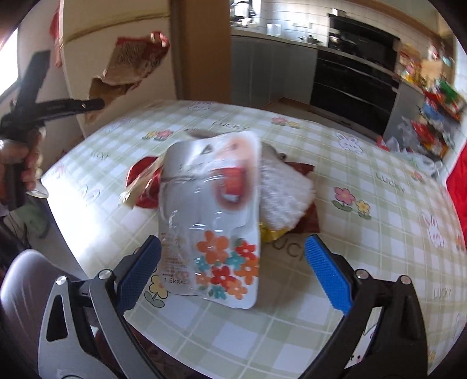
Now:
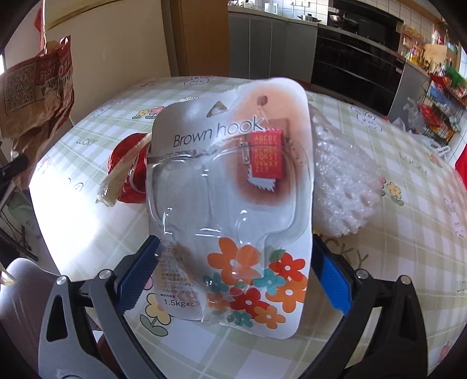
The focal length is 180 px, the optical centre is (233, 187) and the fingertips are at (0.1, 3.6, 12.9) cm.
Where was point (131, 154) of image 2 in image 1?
[146, 172]
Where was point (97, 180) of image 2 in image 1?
[112, 190]
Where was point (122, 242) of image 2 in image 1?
[134, 238]
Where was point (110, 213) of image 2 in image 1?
[126, 216]
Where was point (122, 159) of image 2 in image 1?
[140, 176]
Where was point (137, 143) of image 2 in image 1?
[150, 164]
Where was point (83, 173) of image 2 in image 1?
[100, 183]
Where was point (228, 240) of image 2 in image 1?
[210, 232]
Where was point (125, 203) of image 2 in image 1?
[141, 208]
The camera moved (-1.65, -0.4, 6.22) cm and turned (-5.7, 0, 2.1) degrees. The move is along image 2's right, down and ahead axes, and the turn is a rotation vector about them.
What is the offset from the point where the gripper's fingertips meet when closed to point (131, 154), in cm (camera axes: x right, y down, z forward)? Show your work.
Match in image 1: (146, 172)
Lens distortion: too large to triangulate
Depth by eye ≈ 15.3 cm
Right of the camera ≈ -10.0 cm
Down from the camera ≈ -3.2 cm
Offset = (right, down, depth) − fingertips = (-10.0, -3.2, 15.3) − (0.1, 3.6, 12.9) = (-10.1, -6.8, 2.4) cm
Is that point where the fingertips would close? no
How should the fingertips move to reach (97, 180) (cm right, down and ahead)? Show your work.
Match in image 1: (112, 190)
Lens distortion: too large to triangulate
Depth by eye ≈ 20.7 cm
Right of the camera ≈ -20.0 cm
Down from the camera ≈ -0.9 cm
Offset = (right, down, depth) − fingertips = (-20.0, -0.9, 20.7) − (0.1, 3.6, 12.9) = (-20.1, -4.5, 7.8) cm
Is that point where the fingertips would close? no
